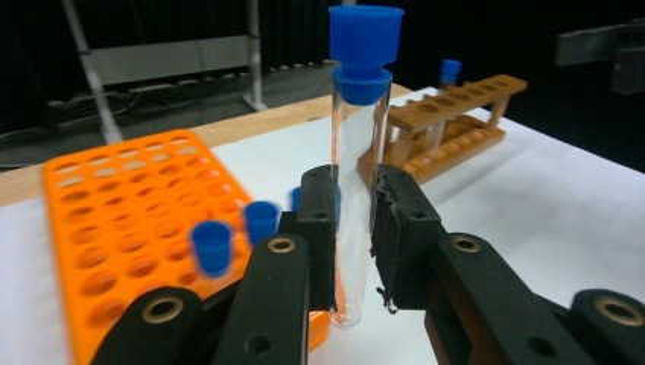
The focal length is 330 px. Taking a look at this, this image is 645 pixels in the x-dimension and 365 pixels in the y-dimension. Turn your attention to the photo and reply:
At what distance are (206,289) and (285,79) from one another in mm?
2285

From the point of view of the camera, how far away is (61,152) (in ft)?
4.735

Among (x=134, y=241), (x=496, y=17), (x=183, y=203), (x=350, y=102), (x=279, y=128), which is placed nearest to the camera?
(x=350, y=102)

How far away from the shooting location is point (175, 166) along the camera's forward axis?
28.0cm

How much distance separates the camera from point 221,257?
0.124 meters

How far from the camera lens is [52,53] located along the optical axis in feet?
5.393

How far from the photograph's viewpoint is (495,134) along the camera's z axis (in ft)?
1.496

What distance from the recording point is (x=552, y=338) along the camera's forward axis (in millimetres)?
48

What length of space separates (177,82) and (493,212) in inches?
85.14

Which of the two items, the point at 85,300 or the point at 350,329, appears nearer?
the point at 85,300

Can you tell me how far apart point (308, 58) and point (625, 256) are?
98.21 inches

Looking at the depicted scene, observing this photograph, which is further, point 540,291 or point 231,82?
point 231,82

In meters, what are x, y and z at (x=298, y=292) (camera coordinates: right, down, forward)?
(-0.004, 0.019, 0.058)

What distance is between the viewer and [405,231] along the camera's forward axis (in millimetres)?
75

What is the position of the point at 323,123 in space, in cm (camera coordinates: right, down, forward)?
(0.1, -8.4, 46.9)

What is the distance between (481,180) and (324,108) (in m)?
0.279

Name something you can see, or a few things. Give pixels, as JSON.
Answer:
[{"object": "clear tube", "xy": [358, 199]}]

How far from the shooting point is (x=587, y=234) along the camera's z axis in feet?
1.054
